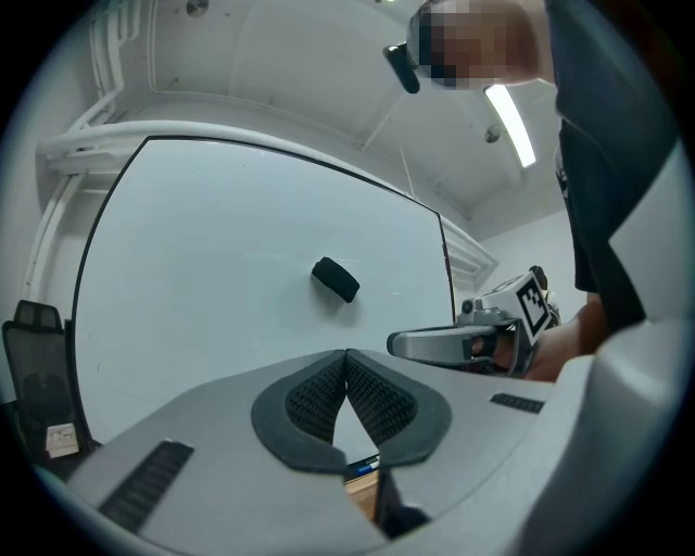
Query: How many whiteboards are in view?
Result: Just one.
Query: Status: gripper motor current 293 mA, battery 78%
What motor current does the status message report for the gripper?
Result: 293 mA
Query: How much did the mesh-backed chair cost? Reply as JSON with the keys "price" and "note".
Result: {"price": null, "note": "The photo can't show what the chair cost."}
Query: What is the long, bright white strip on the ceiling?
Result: It is a ceiling light.
Query: Based on this photo, what's the distance between pixel (x=288, y=162) and the eraser at pixel (x=337, y=280) in m? Reply in plain English.
Result: It's about 0.386 m.
